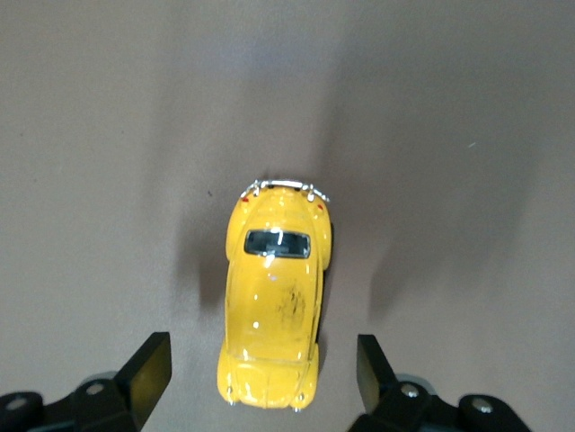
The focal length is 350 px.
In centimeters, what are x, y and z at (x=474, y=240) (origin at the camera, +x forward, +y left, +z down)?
(16.7, -9.0, 1.1)

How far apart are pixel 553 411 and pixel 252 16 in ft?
0.808

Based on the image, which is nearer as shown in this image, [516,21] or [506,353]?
[516,21]

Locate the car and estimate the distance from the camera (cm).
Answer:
[274,310], 14.1 cm

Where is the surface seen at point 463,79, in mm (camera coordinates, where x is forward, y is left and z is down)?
(157, -79, -63)

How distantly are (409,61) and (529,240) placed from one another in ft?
0.338

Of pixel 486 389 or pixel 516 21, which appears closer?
pixel 516 21

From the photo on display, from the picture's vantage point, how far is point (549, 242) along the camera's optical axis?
0.545 feet

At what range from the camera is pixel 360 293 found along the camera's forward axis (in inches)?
6.85

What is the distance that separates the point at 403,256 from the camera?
0.558ft

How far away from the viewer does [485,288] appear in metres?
0.171

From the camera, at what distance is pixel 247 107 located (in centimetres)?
16.2

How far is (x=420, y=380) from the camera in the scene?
0.587 ft

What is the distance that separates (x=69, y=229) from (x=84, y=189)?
0.073 ft

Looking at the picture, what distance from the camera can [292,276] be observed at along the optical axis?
14.0 cm

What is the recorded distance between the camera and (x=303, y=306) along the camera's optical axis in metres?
0.142

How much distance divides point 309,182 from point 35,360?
0.575ft
